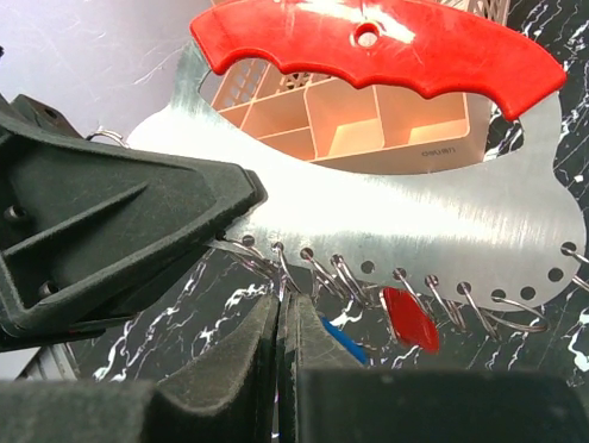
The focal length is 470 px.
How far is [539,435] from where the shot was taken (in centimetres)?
3.0

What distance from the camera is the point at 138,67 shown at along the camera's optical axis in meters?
0.662

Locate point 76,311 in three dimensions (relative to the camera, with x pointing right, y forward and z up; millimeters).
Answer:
(-69, 147, -28)

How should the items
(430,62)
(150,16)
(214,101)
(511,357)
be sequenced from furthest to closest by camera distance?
(150,16)
(214,101)
(511,357)
(430,62)

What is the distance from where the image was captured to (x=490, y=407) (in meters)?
0.031

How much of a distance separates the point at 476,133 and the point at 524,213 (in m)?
0.294

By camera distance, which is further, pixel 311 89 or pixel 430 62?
pixel 311 89

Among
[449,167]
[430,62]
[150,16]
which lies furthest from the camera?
[150,16]

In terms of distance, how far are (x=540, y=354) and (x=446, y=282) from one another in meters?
0.213

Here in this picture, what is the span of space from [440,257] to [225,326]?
0.389 meters

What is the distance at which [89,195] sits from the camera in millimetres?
156

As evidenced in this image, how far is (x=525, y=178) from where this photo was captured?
0.466 feet

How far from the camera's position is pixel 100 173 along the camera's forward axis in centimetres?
15.6

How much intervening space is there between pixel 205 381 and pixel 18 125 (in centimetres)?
12.6

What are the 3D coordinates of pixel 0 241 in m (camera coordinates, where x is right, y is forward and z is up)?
(-0.092, 0.147, -0.006)

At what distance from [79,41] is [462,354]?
584 millimetres

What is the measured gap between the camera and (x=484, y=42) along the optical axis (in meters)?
0.136

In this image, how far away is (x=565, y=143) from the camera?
1.265 ft

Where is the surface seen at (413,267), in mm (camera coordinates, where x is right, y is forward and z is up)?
(38, 146, -14)

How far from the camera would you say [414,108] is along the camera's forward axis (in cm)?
47.0

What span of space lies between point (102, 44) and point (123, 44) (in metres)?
0.026

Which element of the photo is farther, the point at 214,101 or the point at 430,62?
the point at 214,101

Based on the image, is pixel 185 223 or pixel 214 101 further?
pixel 214 101
